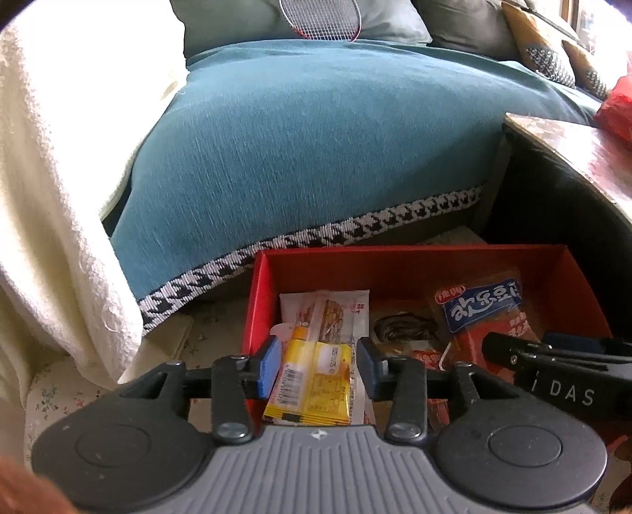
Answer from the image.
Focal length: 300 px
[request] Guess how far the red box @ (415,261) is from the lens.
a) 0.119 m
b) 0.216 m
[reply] b
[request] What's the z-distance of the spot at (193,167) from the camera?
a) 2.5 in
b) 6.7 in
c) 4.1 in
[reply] b
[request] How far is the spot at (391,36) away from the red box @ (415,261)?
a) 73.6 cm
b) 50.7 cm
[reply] a
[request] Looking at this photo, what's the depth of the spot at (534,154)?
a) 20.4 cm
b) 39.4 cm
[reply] a
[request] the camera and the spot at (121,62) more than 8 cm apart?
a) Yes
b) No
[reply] a
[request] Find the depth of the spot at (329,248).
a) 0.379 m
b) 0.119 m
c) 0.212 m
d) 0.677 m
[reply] c
